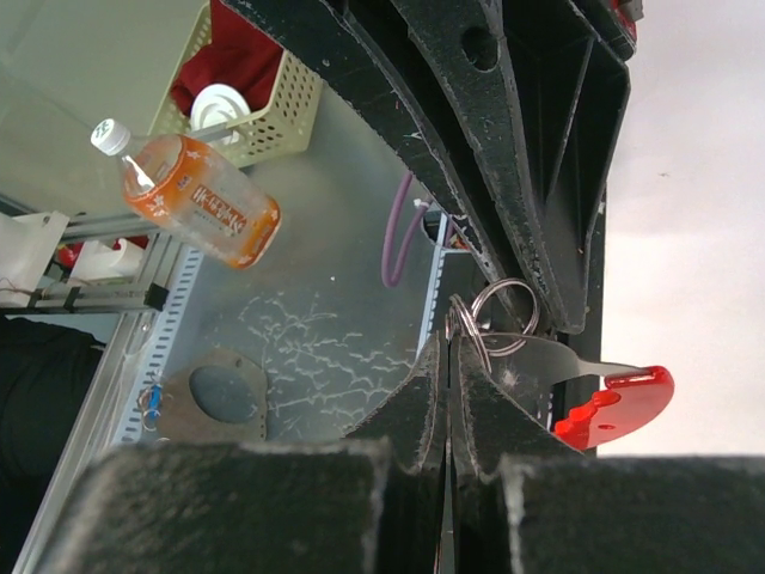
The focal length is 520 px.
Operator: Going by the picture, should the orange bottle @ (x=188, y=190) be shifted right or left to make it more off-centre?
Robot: left
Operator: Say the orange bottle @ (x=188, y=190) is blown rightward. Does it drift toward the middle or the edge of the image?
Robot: the middle
